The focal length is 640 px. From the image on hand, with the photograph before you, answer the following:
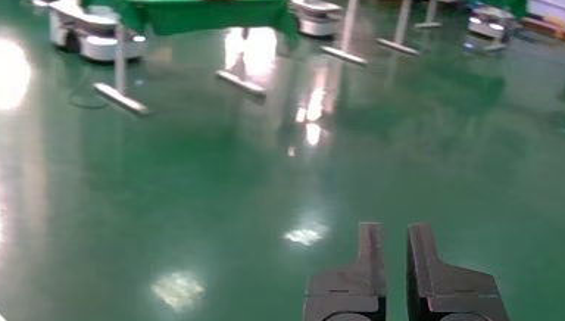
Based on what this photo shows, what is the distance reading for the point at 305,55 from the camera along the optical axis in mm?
5616

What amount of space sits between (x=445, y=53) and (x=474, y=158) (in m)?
2.679

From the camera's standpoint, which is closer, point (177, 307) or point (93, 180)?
point (177, 307)

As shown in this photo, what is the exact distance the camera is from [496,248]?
121.92 inches

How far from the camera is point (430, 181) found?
12.035 ft

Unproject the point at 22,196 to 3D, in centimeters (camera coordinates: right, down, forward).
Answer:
(-115.3, 17.0, 301.0)

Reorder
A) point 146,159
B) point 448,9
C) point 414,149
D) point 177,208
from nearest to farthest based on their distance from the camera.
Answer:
point 177,208 → point 146,159 → point 414,149 → point 448,9

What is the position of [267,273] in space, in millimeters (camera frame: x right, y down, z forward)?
(-60, 463, 2624)

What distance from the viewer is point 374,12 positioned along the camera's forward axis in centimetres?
767.7

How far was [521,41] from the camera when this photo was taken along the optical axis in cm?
769.6

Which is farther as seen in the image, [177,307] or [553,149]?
[553,149]

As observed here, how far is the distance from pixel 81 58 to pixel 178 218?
7.423 feet

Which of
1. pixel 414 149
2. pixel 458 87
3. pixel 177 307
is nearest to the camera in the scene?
pixel 177 307

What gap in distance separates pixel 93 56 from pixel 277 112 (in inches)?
55.23

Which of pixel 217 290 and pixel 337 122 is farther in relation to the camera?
pixel 337 122

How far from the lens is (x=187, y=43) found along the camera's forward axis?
543.0 centimetres

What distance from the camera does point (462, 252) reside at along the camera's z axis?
300.2 centimetres

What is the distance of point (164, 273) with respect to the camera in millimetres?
2572

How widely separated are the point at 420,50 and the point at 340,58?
115.9 centimetres

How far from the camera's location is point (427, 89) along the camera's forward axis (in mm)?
5325

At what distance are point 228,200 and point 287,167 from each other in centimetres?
53.1

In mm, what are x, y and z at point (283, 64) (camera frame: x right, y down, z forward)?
(20, -758, 5284)

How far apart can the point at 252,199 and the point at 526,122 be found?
273.0 centimetres
